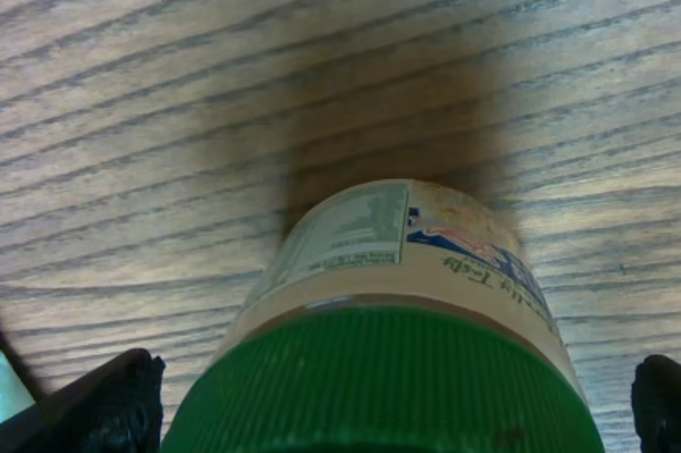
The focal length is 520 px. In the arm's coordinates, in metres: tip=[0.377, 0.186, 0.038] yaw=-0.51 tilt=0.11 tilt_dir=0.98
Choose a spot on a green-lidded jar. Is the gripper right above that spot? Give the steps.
Green-lidded jar: at (391, 374)
Spot straight below the gripper: (409, 271)
Gap right in the picture ≈ -0.002 m
Gap up in the picture ≈ 0.022 m (measured parallel to the ground, though from here the point appears below the landing spot)
Picture right, in the arm's axes = (cos(yaw), sin(yaw)) = (cos(-0.51), sin(-0.51)) = (0.873, -0.488)
Picture up, in the arm's axes = (-sin(yaw), cos(yaw)) = (0.488, 0.873)
Move = gap right × picture right + gap up × picture up = -0.002 × (0.873, -0.488) + 0.022 × (0.488, 0.873) = (0.009, 0.020) m
Target = tip + move = (0.377, 0.186) + (0.009, 0.020) = (0.386, 0.206) m
Distance to move = √(0.009² + 0.020²) = 0.022 m
Lined up (within 0.02 m)? 0.022 ≥ 0.02, so no
